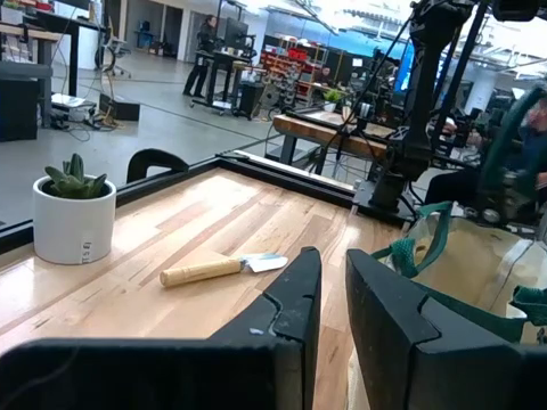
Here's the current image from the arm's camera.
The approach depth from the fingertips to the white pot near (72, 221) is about 10 inches.
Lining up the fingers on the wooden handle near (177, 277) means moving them 6 inches to the left and 6 inches down.
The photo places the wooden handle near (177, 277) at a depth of 15 inches.
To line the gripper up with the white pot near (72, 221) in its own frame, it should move 10 inches to the left and 3 inches down.
